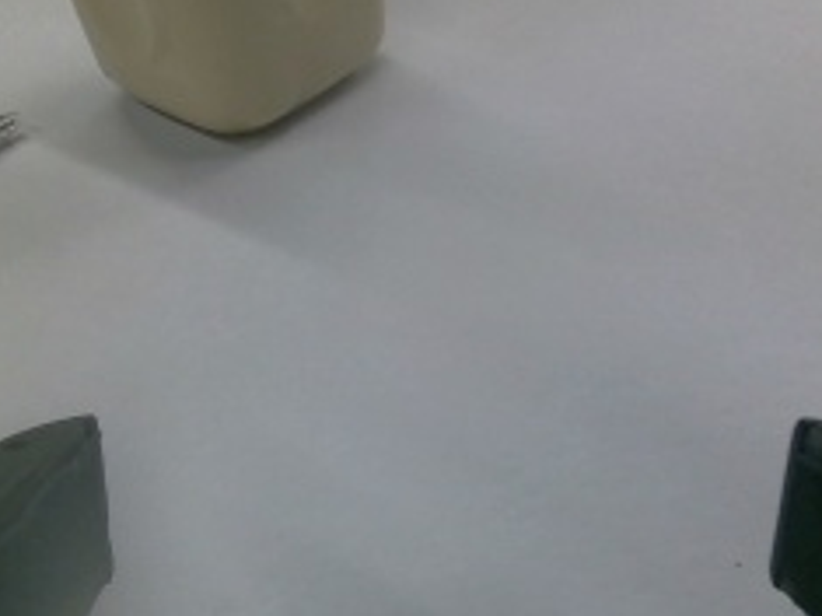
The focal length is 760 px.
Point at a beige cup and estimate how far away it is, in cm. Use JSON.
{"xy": [225, 50], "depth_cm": 21.3}
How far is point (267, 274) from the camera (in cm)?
20.0
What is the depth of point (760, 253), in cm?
18.8
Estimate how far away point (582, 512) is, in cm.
14.7
